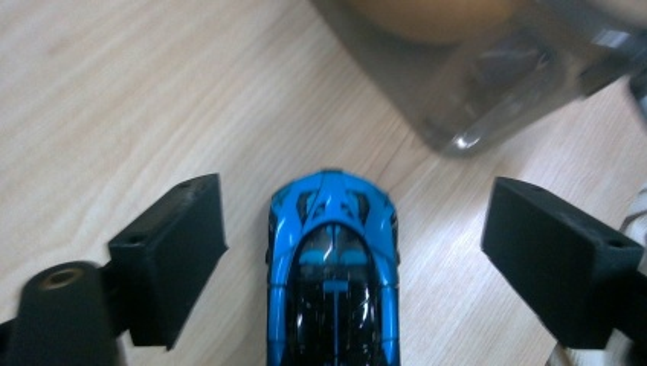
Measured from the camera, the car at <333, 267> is 16.1 centimetres away.
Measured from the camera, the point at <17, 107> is 20.6 centimetres away.
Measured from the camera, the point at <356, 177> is 18.3 centimetres away.
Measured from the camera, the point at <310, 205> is 17.4 centimetres away.
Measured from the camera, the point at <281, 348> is 15.2 centimetres away.
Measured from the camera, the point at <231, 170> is 19.9 centimetres away.
